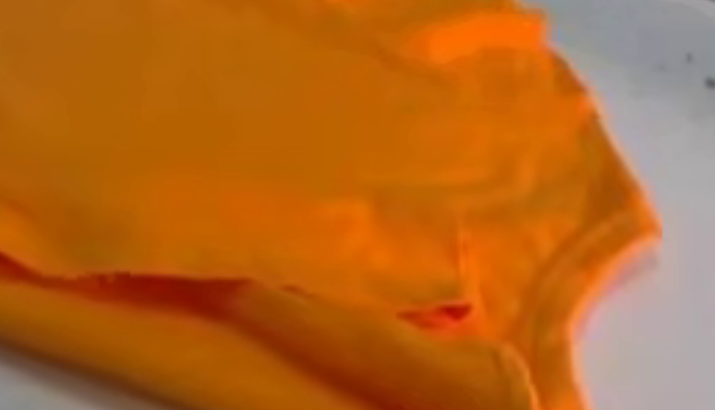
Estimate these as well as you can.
Find the distance between the shirt near (126, 95) and the camera. Give it in centimeters. A rough figure will do. Number only. 37
Measured from the camera, is the surface at (223, 261) farther than the surface at (649, 48)? True or false? false
Tell me how far into the scene the surface at (70, 264) sits, measured from the camera. Give it in centimeters. A rough figure will do. Number only. 29
Which of the two, the surface at (261, 175) or the surface at (187, 6), is further from the camera? surface at (187, 6)
I want the one farther from the camera, the surface at (128, 162) or the surface at (101, 391). surface at (128, 162)
